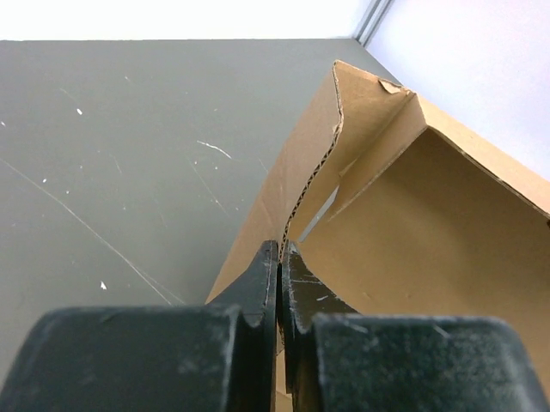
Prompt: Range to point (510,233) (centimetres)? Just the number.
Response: 20.2

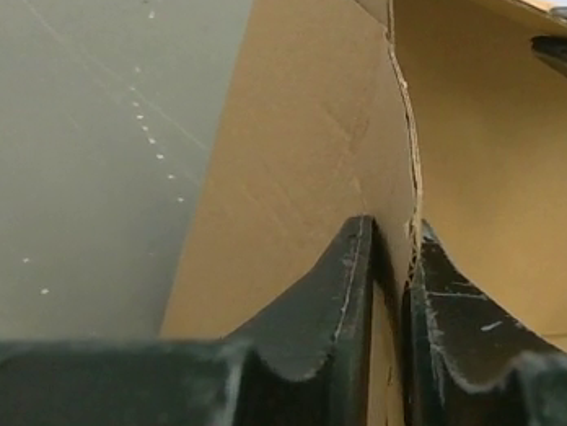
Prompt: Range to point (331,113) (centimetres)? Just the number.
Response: 15.5

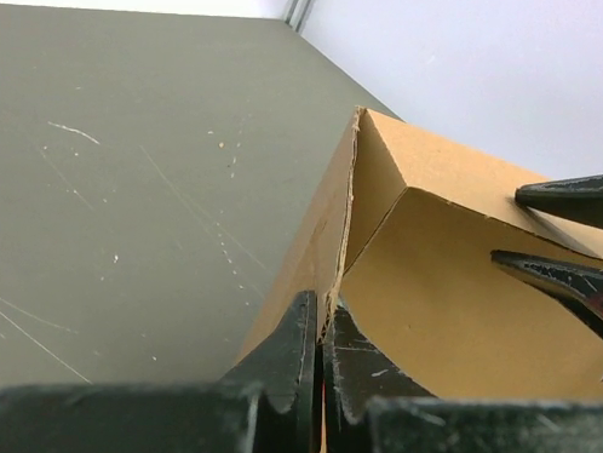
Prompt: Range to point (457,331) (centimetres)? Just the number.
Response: 23.8

